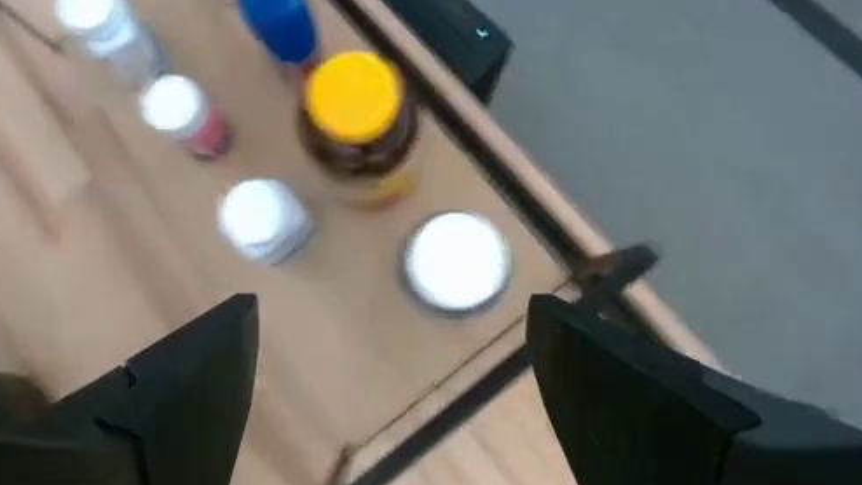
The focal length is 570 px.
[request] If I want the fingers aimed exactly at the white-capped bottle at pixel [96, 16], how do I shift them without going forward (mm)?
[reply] Slide 179 millimeters left and 48 millimeters up.
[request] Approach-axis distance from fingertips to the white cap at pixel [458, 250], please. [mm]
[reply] Still 176 millimeters.
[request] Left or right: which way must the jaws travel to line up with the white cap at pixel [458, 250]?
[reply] Hmm, right.
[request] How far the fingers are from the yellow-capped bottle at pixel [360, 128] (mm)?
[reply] About 195 millimeters from the yellow-capped bottle at pixel [360, 128].
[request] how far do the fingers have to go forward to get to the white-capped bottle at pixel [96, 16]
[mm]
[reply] 304 millimeters from the fingertips.
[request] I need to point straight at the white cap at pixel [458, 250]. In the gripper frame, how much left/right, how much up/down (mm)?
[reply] The alignment correction needed for the white cap at pixel [458, 250] in the end effector's frame is 47 millimeters right and 65 millimeters down.
